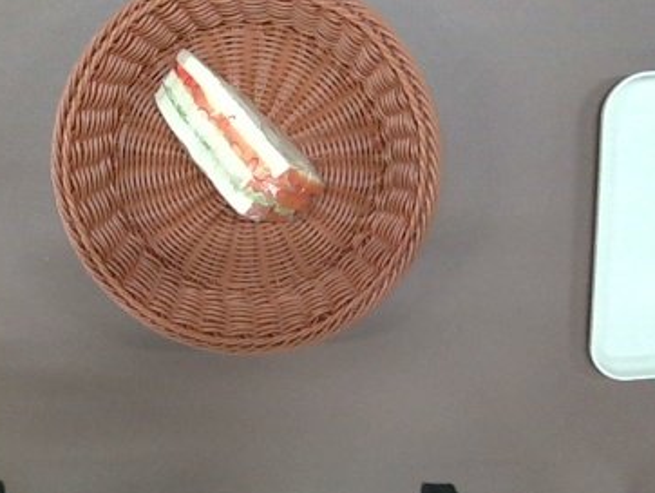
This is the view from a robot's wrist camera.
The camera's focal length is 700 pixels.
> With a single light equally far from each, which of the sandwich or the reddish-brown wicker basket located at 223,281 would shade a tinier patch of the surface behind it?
The sandwich.
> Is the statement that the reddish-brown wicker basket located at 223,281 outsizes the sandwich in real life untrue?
No.
